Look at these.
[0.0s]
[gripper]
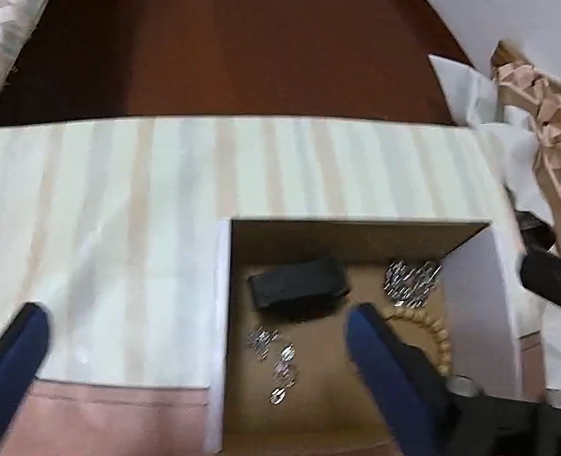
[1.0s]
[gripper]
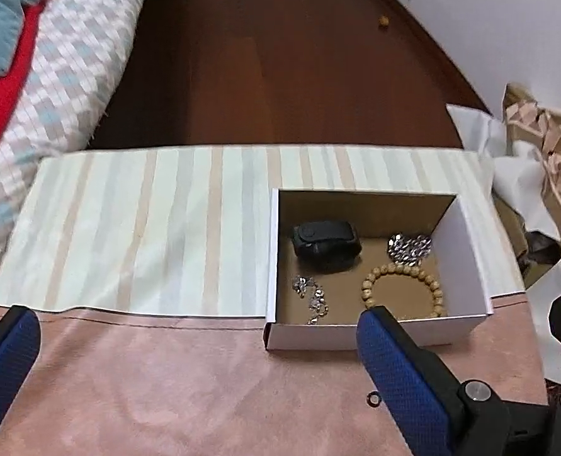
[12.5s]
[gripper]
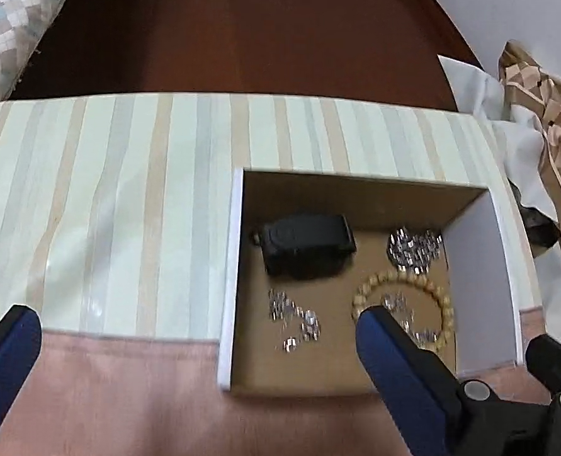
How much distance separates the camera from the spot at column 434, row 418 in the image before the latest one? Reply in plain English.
It's about 7.3 cm away.
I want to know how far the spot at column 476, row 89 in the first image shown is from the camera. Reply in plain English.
74.7 cm.
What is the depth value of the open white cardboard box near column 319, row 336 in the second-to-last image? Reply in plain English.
Close to 28.9 cm.
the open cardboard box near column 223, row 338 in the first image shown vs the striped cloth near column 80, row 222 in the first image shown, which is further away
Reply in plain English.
The striped cloth sits farther back.
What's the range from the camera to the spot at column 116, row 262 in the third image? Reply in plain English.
It's roughly 25.4 cm from the lens.
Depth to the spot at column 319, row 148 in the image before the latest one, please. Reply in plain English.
Somewhere near 46.3 cm.
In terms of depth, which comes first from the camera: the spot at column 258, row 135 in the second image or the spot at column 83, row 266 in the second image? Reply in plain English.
It looks like the spot at column 83, row 266 in the second image is nearer.
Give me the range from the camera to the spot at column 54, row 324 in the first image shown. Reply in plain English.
It's 22.4 cm away.
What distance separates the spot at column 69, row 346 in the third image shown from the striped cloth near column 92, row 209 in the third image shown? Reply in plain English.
approx 10.5 cm
